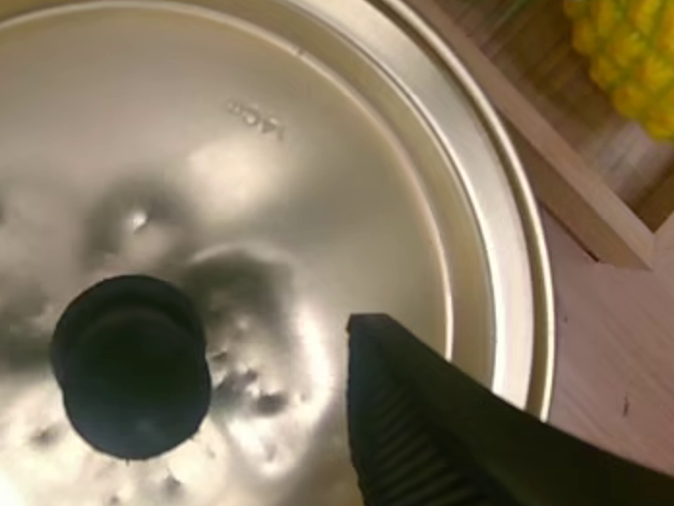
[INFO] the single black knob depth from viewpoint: 12 cm
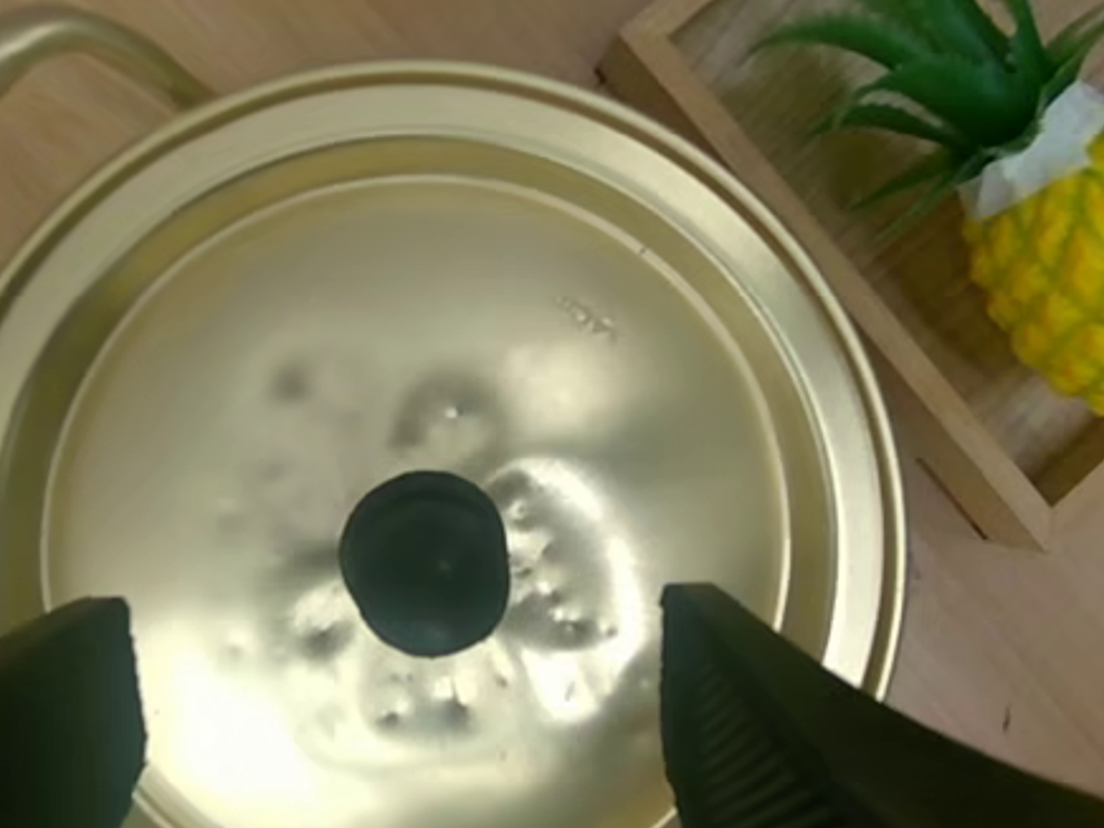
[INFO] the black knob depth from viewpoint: 15 cm
